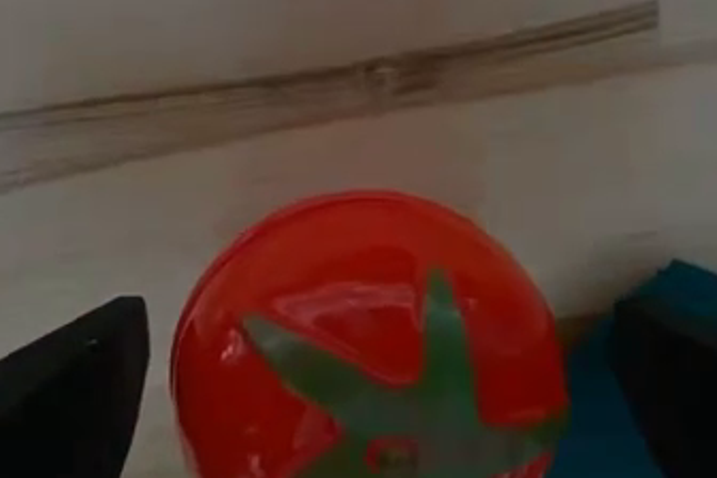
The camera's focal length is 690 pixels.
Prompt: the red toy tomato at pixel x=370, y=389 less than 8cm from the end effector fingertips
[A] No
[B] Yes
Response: B

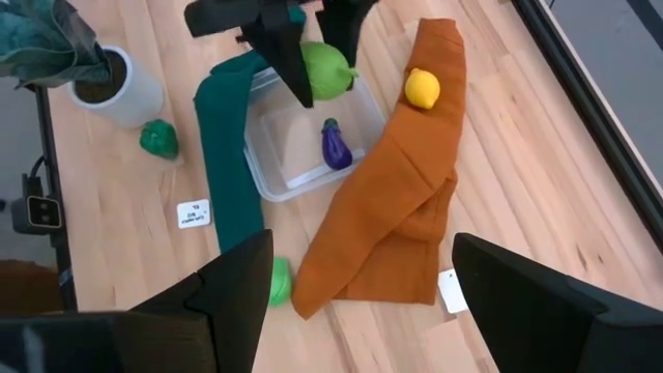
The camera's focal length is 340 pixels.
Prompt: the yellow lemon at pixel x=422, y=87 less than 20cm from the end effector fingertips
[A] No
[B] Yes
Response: A

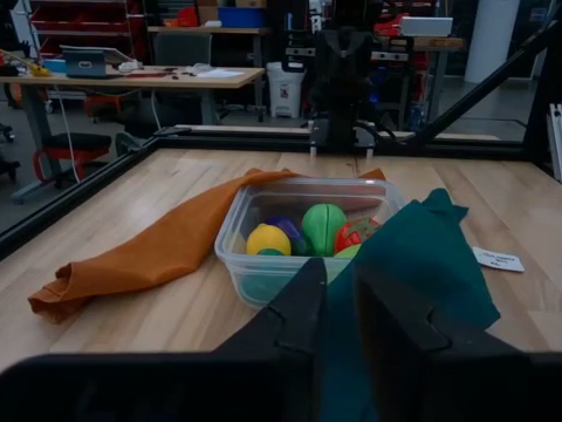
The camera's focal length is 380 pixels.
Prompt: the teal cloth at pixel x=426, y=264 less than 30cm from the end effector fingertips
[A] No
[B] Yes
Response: B

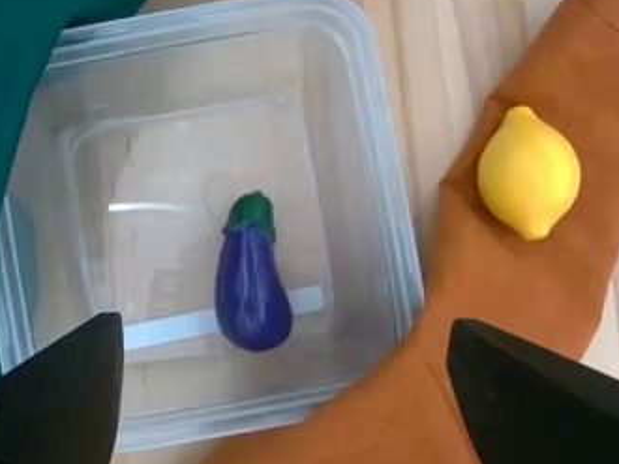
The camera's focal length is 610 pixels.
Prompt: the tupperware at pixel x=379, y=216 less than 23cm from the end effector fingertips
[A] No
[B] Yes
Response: B

